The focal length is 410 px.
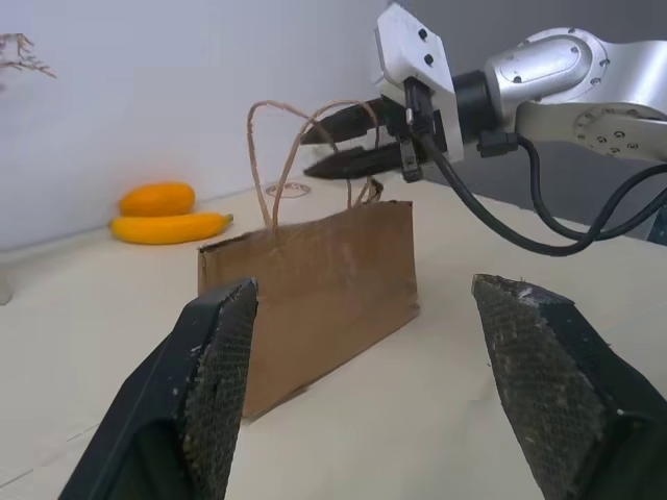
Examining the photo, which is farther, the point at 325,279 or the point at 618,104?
the point at 325,279

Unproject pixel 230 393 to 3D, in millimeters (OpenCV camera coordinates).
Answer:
(-19, 26, 78)

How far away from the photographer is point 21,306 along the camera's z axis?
0.43 metres

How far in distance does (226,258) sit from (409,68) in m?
0.17

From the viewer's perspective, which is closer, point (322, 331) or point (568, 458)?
point (568, 458)

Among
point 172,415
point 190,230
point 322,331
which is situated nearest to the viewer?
point 172,415

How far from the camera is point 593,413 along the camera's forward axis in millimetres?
60

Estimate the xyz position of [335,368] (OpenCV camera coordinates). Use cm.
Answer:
(0.1, 9.6, 34.9)

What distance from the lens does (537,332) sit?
7.4 centimetres

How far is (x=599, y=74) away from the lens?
0.24m

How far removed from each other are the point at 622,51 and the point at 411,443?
280mm

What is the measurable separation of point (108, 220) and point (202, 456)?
672mm

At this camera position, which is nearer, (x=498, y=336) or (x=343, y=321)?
(x=498, y=336)

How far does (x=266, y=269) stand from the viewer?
1.002 ft

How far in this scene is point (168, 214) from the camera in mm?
655

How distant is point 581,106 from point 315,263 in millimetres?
209

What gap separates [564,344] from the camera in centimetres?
6.7

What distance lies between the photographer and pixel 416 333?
39.4 centimetres

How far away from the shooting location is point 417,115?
0.716 ft

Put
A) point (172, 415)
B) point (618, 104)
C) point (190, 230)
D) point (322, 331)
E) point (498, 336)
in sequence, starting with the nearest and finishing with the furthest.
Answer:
point (172, 415)
point (498, 336)
point (618, 104)
point (322, 331)
point (190, 230)

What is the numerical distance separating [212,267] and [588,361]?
0.809ft

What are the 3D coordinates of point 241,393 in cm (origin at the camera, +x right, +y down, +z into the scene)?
(-1.9, 2.9, 8.7)
